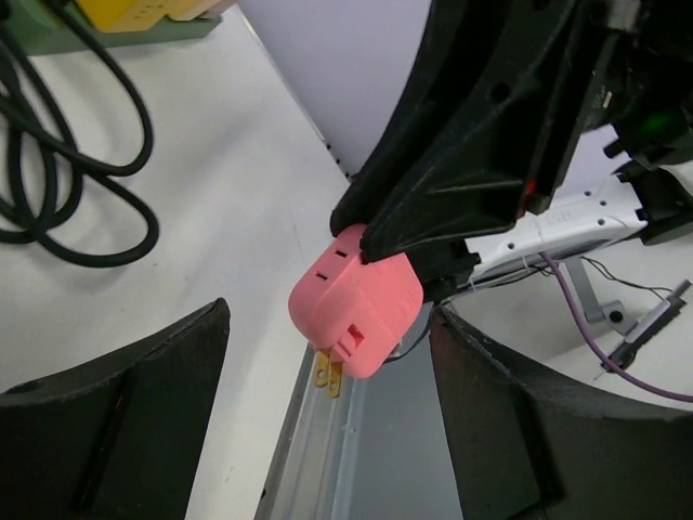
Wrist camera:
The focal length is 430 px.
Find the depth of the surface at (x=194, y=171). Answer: 0.369 m
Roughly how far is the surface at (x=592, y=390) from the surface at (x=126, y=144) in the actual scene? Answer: 0.335 m
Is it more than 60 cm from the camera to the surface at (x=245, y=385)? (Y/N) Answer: N
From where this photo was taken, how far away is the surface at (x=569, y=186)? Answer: 0.663 m
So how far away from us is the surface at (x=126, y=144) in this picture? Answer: 0.314 m
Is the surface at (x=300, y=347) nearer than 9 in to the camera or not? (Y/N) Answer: N
